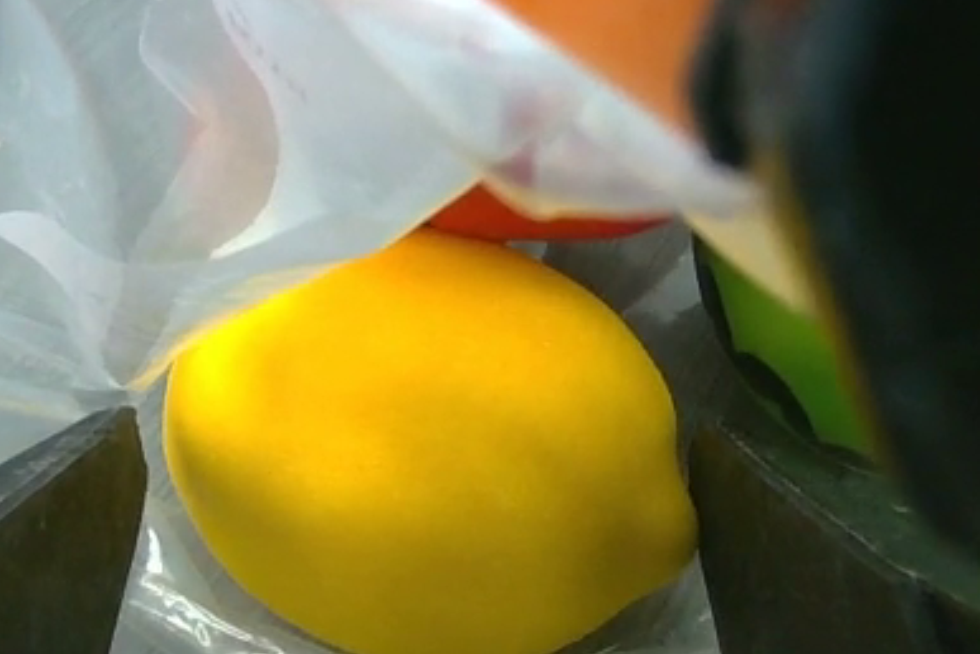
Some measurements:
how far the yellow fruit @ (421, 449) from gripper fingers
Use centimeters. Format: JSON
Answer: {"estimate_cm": 0.6}
